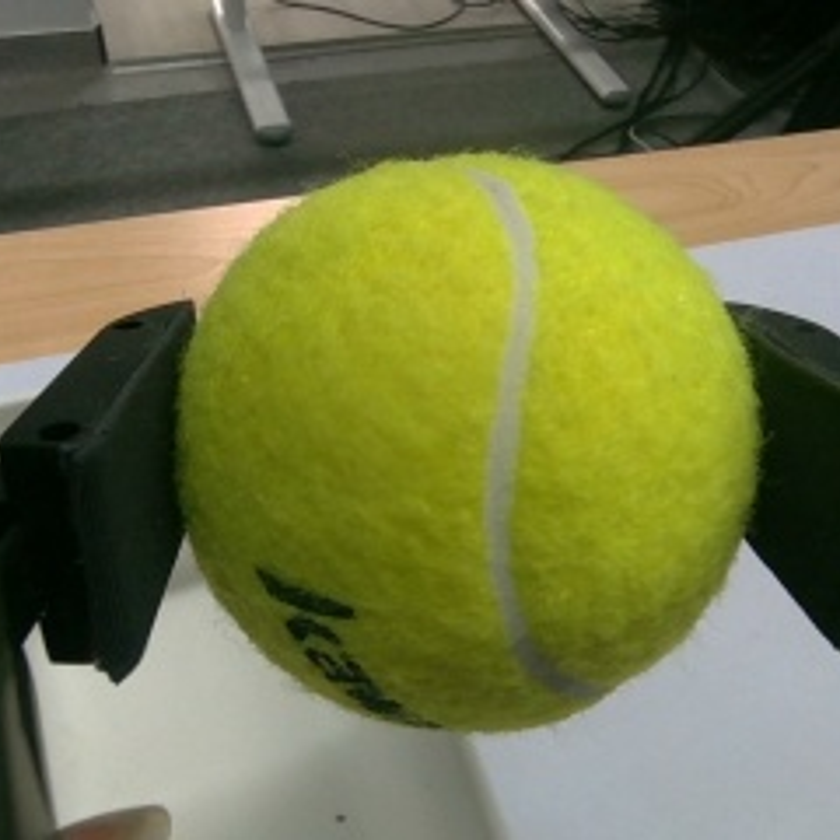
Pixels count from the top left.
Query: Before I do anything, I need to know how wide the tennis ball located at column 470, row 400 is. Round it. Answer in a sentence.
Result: For the tennis ball located at column 470, row 400, the width is 6 cm.
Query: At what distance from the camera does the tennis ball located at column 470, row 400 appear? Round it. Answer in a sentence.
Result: The picture puts the tennis ball located at column 470, row 400 at a depth of 6 cm.
